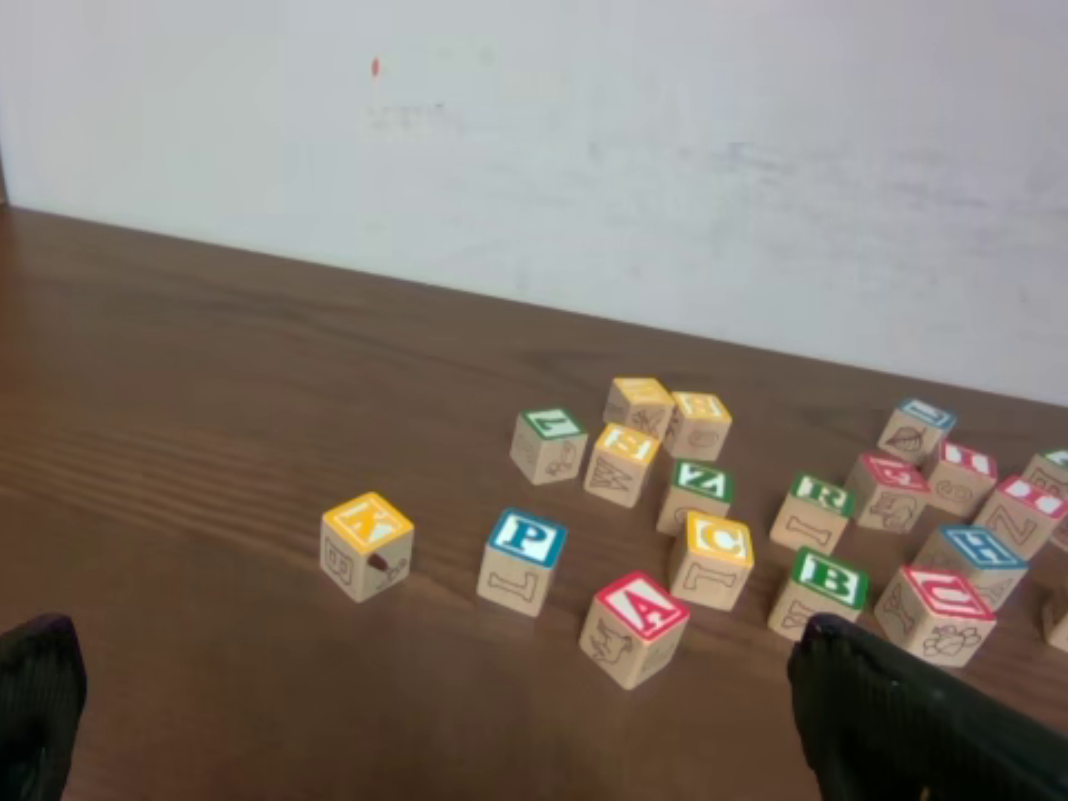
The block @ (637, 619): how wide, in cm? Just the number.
4.1

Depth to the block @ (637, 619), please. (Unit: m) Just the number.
0.287

